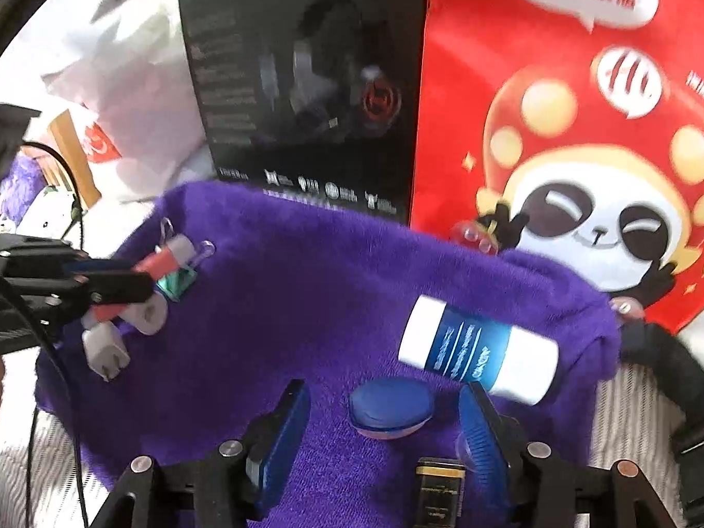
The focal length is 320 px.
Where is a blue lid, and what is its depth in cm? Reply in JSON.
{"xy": [394, 403], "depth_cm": 12.4}
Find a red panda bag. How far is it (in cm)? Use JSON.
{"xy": [601, 100], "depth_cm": 9.7}
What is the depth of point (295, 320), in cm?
18.4
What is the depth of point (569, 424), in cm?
12.7
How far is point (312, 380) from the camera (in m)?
0.163
